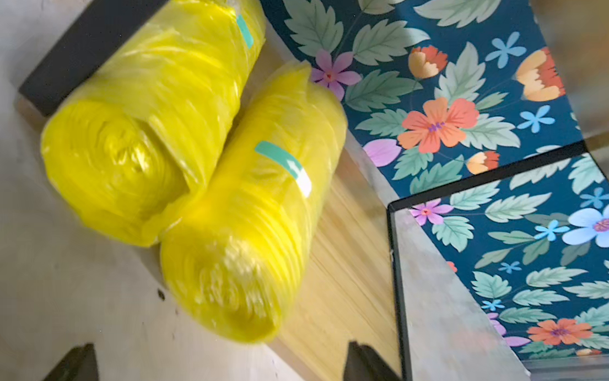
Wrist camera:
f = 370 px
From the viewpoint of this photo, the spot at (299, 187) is 5.8 in away.
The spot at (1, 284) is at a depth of 3.8 in.
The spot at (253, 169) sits 5.4 in from the camera.
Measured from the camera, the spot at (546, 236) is 23.6 in away.
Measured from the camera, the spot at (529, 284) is 26.8 in away.
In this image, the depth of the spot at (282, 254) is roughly 5.0 in.
